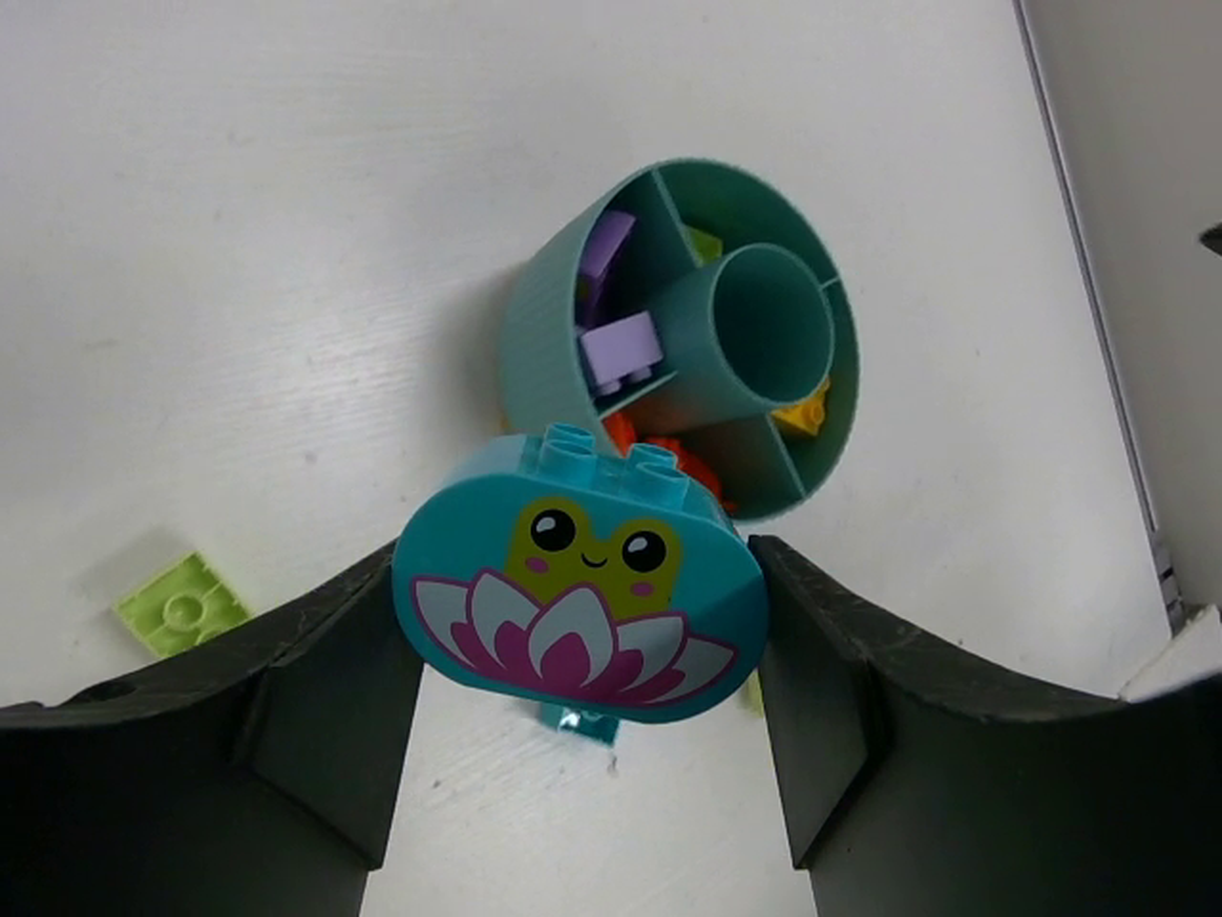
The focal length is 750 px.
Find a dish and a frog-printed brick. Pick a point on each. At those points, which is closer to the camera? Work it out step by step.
Dish: pixel (545, 306), depth ≈ 28.1 cm
Frog-printed brick: pixel (579, 602), depth ≈ 12.0 cm
Comparison: 12.0 < 28.1
Answer: frog-printed brick
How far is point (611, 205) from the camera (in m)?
0.298
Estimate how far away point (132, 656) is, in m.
0.266
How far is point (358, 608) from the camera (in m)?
0.106
